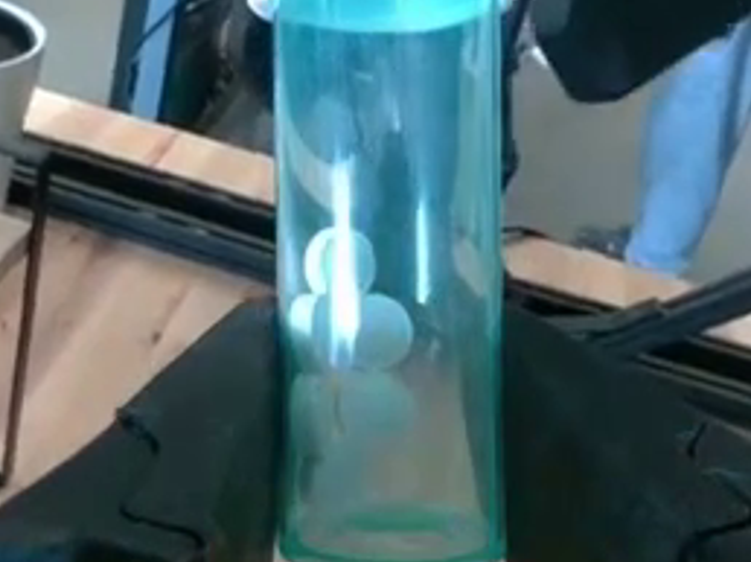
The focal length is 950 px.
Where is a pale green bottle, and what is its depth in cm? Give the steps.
Pixel: (379, 251)
Opposite edges: (276, 274), (498, 270)
Size in pixels = sqrt((498 - 276)^2 + (274 - 270)^2) = 222 px
Real size: about 2.2 cm
Depth = focal length * real size / size in pixels = 950 * 2.2 / 222 = 9.4 cm
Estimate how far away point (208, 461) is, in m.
0.067
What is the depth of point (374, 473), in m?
0.089
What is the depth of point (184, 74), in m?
1.995
